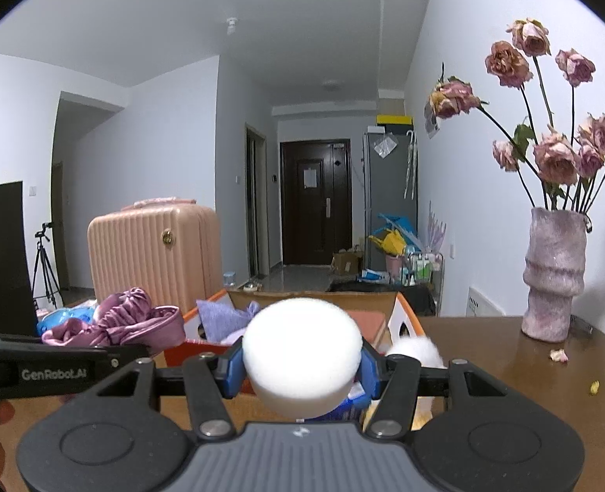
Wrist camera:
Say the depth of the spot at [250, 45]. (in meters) 2.448 meters
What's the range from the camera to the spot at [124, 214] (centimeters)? 52.1 centimeters
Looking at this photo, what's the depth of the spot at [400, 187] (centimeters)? 285.4 centimeters
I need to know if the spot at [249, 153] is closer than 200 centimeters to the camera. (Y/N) N
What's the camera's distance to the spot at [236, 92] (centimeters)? 304.8 centimeters
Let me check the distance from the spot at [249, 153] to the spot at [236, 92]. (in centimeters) 93.5 centimeters
